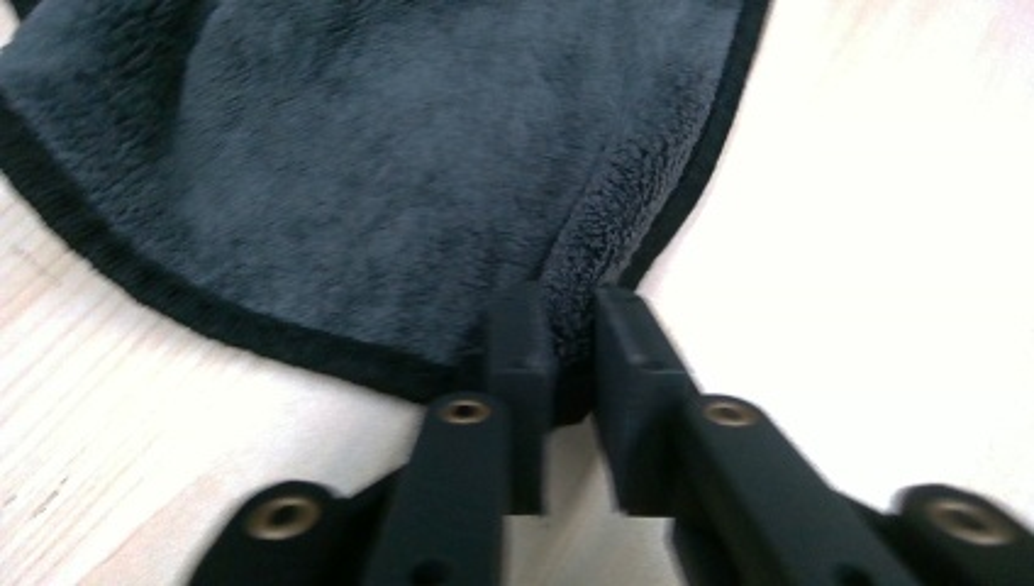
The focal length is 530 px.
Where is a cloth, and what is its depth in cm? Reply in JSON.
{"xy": [318, 164], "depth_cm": 11.5}
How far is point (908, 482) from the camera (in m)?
0.105
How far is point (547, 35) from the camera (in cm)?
13.3
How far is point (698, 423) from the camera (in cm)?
6.8
